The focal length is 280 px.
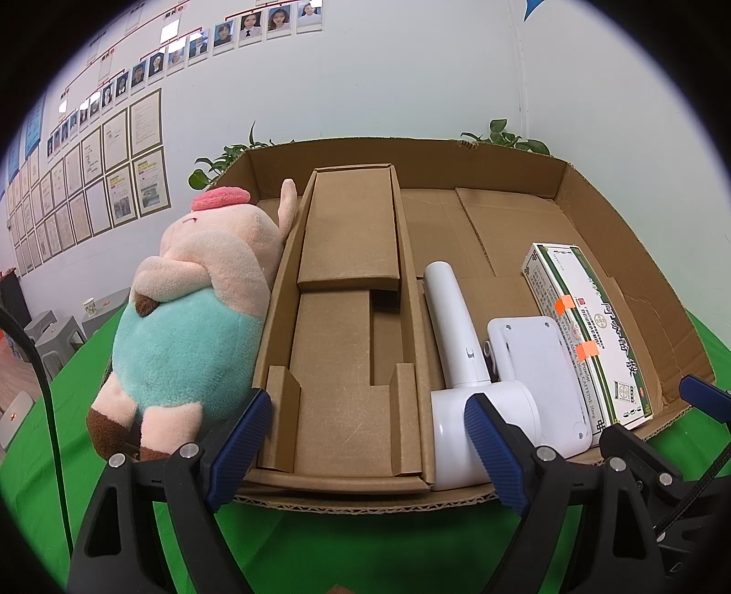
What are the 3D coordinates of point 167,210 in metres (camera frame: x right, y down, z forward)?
(-1.122, -0.612, 1.256)

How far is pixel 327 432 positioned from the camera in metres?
0.119

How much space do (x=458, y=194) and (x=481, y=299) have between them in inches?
6.45

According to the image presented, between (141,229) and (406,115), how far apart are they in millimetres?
1668

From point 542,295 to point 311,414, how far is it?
0.187 m

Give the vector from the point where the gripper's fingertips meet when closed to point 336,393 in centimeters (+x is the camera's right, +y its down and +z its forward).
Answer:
(-1.2, 0.1, 0.0)

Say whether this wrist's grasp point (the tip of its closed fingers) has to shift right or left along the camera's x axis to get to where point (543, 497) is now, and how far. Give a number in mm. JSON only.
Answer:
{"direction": "right", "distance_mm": 45}

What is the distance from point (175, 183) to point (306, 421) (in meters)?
1.621

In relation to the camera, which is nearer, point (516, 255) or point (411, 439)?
point (411, 439)

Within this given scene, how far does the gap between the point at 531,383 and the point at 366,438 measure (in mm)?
97

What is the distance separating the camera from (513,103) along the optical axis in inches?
29.13

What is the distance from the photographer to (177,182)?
1.151 metres

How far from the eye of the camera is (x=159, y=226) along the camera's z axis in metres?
1.319

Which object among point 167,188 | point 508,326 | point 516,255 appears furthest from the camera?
point 167,188

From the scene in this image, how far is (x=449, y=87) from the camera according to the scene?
29.80 inches

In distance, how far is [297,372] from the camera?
0.139 m

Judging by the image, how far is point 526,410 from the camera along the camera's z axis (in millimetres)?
109

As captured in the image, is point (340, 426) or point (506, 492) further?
point (340, 426)

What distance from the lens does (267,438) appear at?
0.102m

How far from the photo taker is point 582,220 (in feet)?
0.837

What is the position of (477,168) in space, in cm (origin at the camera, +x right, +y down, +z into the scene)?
(13.9, -18.0, 28.9)

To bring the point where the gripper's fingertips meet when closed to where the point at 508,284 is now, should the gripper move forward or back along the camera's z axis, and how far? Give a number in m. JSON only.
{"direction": "forward", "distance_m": 0.083}

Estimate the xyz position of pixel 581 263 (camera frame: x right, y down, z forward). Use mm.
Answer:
(183, -45, 182)

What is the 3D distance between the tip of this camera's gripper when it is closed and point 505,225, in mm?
244

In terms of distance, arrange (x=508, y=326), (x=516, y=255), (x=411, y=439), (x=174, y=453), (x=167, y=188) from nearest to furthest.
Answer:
(x=174, y=453), (x=411, y=439), (x=508, y=326), (x=516, y=255), (x=167, y=188)

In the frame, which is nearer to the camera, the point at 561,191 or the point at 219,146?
the point at 561,191

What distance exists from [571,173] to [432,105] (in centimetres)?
83.2
